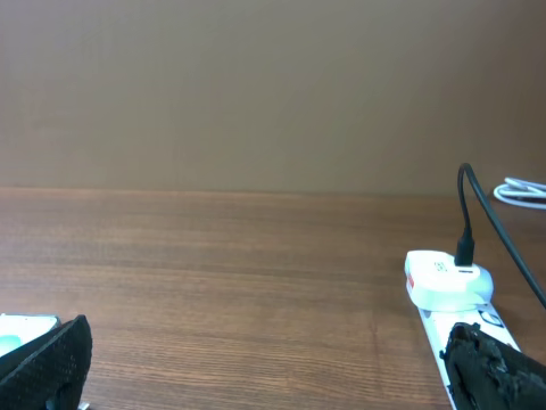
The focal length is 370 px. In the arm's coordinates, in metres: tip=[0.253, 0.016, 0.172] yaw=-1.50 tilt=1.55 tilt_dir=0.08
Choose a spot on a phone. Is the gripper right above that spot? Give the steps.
Phone: at (11, 330)
Where the gripper would land: below the picture
Offset right in the picture: about -0.245 m
Offset up in the picture: about 0.186 m
Picture right, in the arm's axes = (cos(yaw), sin(yaw)) = (cos(-1.50), sin(-1.50)) = (0.071, -0.997)
Picture up, in the arm's axes = (-sin(yaw), cos(yaw)) = (0.997, 0.071)
Move = offset right * picture right + offset up * picture up = -0.245 * (0.071, -0.997) + 0.186 * (0.997, 0.071) = (0.168, 0.257) m
Goal = tip + move = (0.253, 0.016) + (0.168, 0.257) = (0.421, 0.273) m
Distance to move = sqrt(0.168^2 + 0.257^2) = 0.307 m
Lined up (within 0.02 m)? 0.307 >= 0.02, so no
